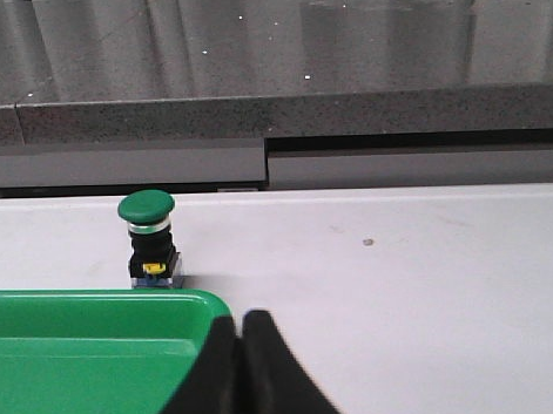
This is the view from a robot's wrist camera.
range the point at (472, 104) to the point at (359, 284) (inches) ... 7.5
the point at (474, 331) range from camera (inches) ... 14.9
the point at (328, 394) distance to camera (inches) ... 13.2
